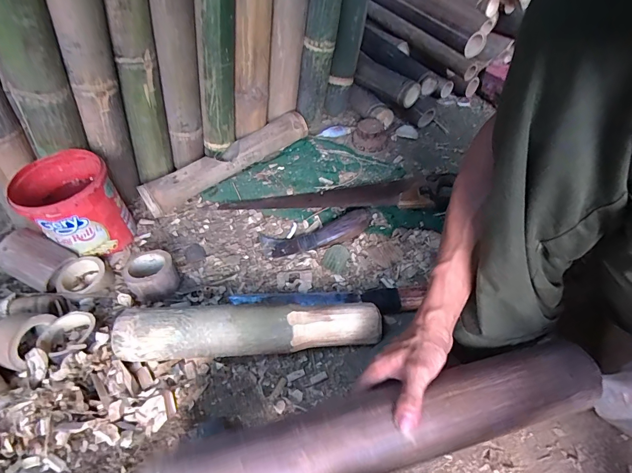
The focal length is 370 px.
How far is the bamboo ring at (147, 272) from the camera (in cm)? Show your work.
Edge pixels: (126, 285), (176, 266)
True size: about 8.8 cm
Size in the image = sqrt((176 - 126)^2 + (285 - 266)^2) = 53 px
Distance from the camera = focal length * true size / size in the image = 370 * 8.8 / 53 = 61.4 cm
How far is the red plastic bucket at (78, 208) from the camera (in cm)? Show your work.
Edge pixels: (55, 152), (107, 255)
True size: about 20.4 cm
Size in the image = sqrt((107 - 55)^2 + (255 - 152)^2) = 115 px
Distance from the camera = focal length * true size / size in the image = 370 * 20.4 / 115 = 65.6 cm
